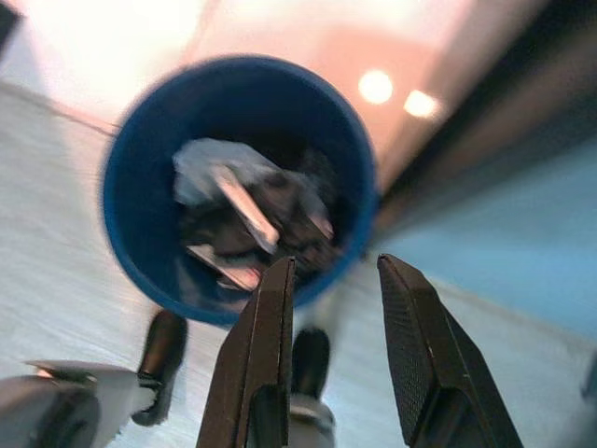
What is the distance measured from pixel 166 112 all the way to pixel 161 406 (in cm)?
46.3

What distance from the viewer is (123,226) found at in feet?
1.372

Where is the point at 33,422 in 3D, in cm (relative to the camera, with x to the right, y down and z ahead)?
(-21.7, 16.6, 31.5)

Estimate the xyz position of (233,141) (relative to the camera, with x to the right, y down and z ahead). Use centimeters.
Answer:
(-9.4, -11.4, 55.8)

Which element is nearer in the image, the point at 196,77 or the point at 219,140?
the point at 196,77

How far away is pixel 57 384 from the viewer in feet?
1.157

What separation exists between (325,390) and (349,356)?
0.070 m

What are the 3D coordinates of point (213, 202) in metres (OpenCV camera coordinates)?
(-0.118, -0.025, 0.533)

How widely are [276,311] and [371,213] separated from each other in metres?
0.321

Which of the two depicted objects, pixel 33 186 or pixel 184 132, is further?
pixel 33 186

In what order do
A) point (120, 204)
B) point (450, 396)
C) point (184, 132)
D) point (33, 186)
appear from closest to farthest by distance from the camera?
point (450, 396) < point (120, 204) < point (184, 132) < point (33, 186)

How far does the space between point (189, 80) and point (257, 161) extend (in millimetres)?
138

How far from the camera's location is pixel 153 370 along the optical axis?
62.5 cm

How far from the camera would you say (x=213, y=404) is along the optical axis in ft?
0.220

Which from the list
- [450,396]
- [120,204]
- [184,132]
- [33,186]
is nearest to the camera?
[450,396]

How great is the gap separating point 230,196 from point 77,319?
0.401m

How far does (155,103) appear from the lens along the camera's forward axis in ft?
1.402

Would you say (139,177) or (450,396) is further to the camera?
(139,177)

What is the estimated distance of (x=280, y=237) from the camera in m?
0.493

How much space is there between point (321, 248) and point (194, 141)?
22.6cm

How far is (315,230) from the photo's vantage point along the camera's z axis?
50.8cm

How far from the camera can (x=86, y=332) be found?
66.1cm

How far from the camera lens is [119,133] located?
41.6cm
